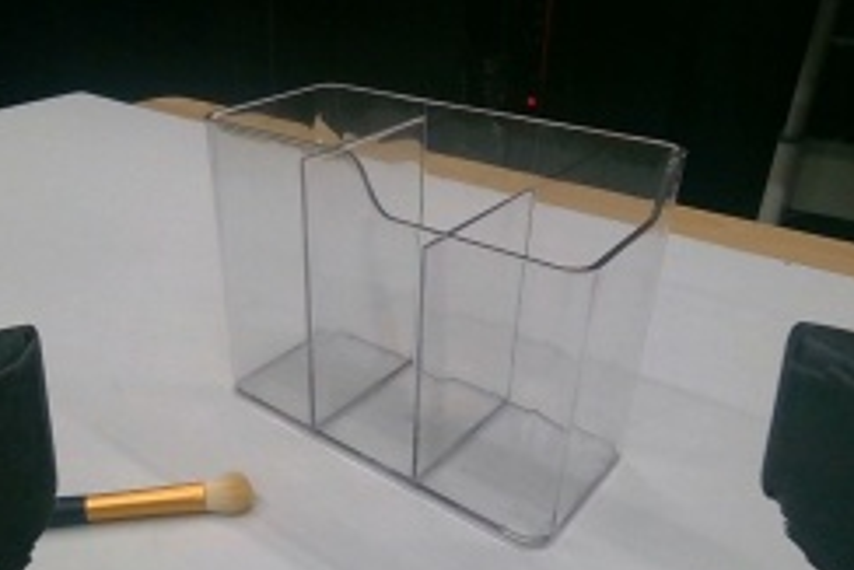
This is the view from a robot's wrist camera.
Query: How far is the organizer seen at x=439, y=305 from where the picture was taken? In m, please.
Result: The camera is 0.197 metres from the organizer seen at x=439, y=305.
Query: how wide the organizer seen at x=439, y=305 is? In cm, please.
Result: 13.2 centimetres
